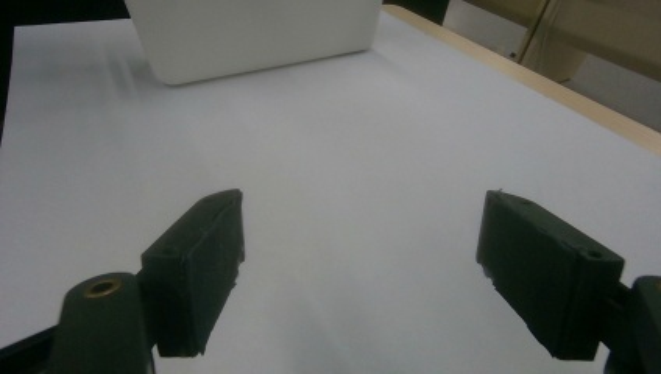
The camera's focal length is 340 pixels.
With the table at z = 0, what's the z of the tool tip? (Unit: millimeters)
93 millimetres

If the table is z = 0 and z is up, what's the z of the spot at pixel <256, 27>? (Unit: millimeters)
50 millimetres

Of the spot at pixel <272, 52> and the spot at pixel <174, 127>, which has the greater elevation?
the spot at pixel <272, 52>

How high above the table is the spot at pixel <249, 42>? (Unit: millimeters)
36 millimetres

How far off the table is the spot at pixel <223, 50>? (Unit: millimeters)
32 millimetres

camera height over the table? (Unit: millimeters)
177 millimetres

